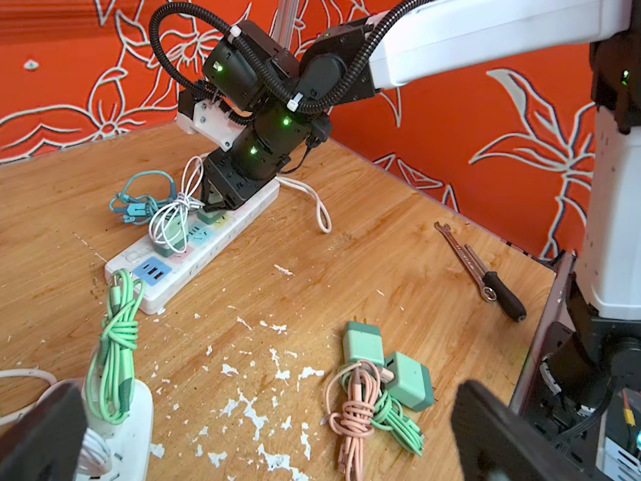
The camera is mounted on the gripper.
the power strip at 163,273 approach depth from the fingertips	305 mm
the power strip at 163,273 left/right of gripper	left
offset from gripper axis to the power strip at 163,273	left: 121 mm, down: 207 mm
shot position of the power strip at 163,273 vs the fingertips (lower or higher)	higher
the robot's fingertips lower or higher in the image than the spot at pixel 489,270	lower
